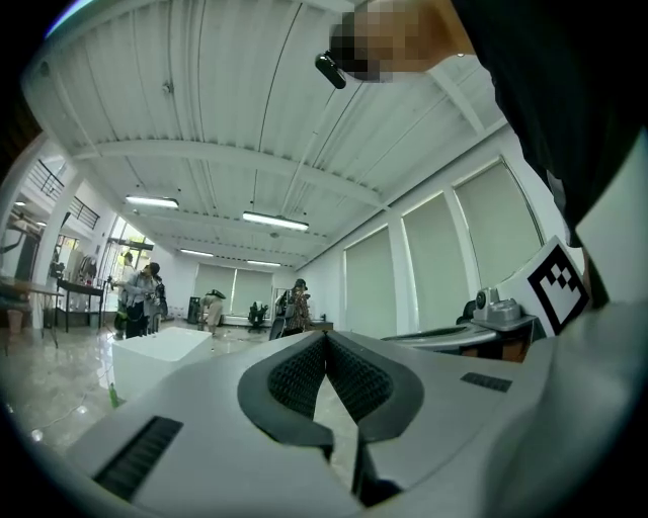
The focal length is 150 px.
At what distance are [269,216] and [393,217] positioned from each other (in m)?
2.191

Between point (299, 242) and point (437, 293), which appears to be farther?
point (299, 242)

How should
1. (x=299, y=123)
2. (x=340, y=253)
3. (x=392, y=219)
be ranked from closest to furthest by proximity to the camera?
(x=299, y=123)
(x=392, y=219)
(x=340, y=253)

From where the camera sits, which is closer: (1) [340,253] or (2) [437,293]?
(2) [437,293]

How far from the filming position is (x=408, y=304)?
6.551 feet

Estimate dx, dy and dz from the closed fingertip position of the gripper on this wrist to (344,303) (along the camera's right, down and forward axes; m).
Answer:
(0.479, 1.056, 3.486)

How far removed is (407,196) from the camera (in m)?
2.285

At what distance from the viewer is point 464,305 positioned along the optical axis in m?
1.467

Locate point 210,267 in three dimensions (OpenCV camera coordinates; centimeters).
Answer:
(-422.4, 38.5, 489.5)

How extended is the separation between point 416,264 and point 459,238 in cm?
73.7

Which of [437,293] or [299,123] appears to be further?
[437,293]

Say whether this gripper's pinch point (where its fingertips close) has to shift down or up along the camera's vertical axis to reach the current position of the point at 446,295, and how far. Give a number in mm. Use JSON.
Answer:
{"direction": "down", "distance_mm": 463}

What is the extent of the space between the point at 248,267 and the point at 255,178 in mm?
4167

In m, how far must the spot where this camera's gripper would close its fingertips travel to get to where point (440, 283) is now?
2.318

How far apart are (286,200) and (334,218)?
1.249 m

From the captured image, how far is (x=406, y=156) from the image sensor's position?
168.3cm

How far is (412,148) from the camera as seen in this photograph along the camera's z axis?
5.093 ft

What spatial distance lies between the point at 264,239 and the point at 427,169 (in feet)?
13.580

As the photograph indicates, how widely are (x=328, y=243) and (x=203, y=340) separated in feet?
11.233

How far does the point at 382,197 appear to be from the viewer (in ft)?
7.942

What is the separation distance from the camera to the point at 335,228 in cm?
366.9

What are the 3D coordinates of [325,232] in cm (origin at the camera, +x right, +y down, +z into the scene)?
(2.5, -64.6, 390.2)

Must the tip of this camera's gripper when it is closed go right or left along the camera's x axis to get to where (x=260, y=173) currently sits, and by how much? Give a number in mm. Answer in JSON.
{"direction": "left", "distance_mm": 955}

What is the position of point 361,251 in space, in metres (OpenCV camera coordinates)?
(0.832, -0.130, 3.351)

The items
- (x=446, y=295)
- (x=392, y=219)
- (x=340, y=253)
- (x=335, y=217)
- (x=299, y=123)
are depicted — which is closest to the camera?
(x=299, y=123)

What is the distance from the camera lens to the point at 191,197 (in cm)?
232.6

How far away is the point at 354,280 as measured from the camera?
3.414 meters
